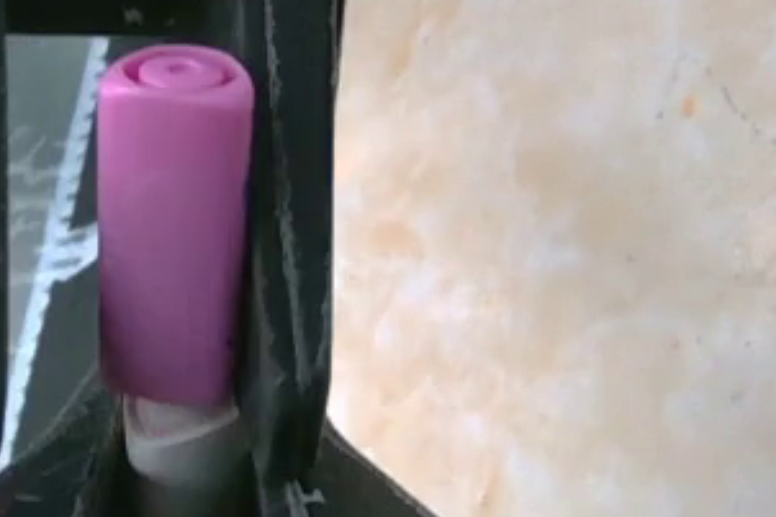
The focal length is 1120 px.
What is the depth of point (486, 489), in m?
0.316
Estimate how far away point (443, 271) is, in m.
0.358
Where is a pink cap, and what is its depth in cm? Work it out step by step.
Location: (173, 119)
Edges: (158, 401), (179, 46)
Size in the image = √((179 - 158)² + (401 - 46)²) = 356 px
Real size ≈ 3.2 cm
Depth = focal length × real size / size in the image = 1120 × 3.2 / 356 = 10.1 cm
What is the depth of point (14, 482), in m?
0.096
